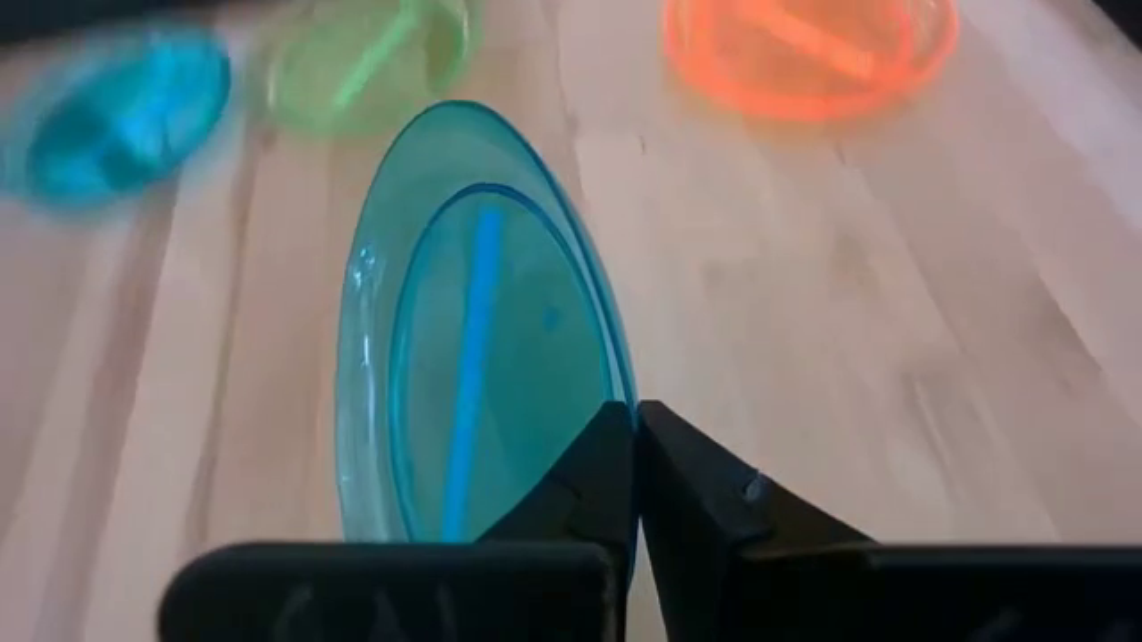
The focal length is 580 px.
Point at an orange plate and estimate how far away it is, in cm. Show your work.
Position in the image: (812, 47)
Edge pixels: (670, 62), (944, 62)
Apparent size = 944 - 670 = 274 px
Real size ≈ 14.6 cm
Depth = focal length * real size / apparent size = 580 * 14.6 / 274 = 30.9 cm
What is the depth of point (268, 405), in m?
0.265
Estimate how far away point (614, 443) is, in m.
0.085
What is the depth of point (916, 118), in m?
0.294
